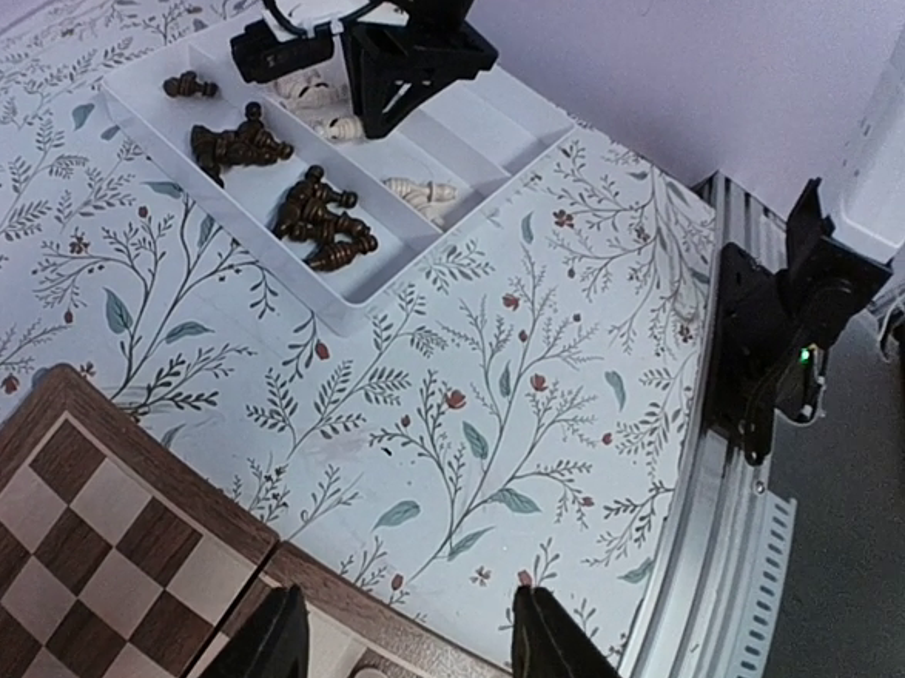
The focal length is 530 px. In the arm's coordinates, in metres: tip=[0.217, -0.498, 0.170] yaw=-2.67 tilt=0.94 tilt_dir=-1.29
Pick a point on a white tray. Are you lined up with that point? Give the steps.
White tray: pixel (483, 130)
Going straight down, the gripper lands at: (334, 600)
Gap right in the picture ≈ 0.102 m
Gap up in the picture ≈ 0.343 m
Picture right, in the arm's axes = (cos(yaw), sin(yaw)) = (cos(-2.67), sin(-2.67)) = (-0.891, -0.454)
Picture up, in the arm's axes = (-sin(yaw), cos(yaw)) = (0.454, -0.891)
Move = gap right * picture right + gap up * picture up = 0.102 * (-0.891, -0.454) + 0.343 * (0.454, -0.891) = (0.065, -0.352) m
New position = tip + move = (0.217, -0.498) + (0.065, -0.352) = (0.282, -0.850) m
Distance to move = sqrt(0.065^2 + (-0.352)^2) = 0.358 m
Lined up (within 0.02 m)? 0.358 >= 0.02, so no
